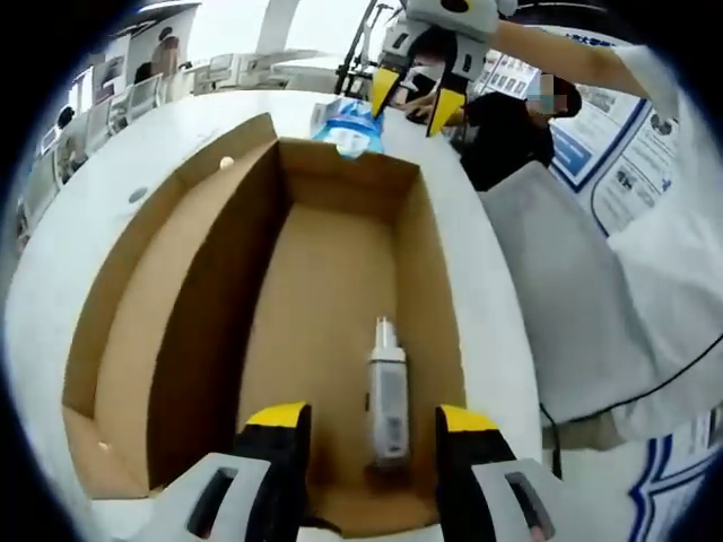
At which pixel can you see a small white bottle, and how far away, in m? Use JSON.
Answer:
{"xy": [389, 395], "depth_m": 0.156}

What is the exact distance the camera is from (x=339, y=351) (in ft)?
0.634

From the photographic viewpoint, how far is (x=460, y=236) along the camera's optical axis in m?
0.331

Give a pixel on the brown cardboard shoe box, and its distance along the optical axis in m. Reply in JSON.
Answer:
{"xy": [339, 282], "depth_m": 0.228}

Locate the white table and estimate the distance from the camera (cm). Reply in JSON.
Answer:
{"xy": [475, 226], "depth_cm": 36.1}

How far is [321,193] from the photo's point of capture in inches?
9.84

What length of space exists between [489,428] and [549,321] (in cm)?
26.9

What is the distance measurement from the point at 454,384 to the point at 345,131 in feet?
1.366

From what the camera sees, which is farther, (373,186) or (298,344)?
(373,186)

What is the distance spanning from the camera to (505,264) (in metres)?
0.331

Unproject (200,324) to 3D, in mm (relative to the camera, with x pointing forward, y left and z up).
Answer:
(115, 104, -19)

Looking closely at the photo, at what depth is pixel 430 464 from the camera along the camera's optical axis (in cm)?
11.9

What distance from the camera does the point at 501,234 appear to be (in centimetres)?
37.7

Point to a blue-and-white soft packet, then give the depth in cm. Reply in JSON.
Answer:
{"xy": [351, 125], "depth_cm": 37.1}

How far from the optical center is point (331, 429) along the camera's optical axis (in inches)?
6.22

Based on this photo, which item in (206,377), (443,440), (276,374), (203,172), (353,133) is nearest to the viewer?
(443,440)

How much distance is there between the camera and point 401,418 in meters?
0.148

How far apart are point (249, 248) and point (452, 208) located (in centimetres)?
32.2

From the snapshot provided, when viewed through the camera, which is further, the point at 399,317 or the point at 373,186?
the point at 373,186

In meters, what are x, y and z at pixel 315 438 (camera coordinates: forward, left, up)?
(0.151, 0.043, -0.109)

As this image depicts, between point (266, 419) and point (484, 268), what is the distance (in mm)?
315
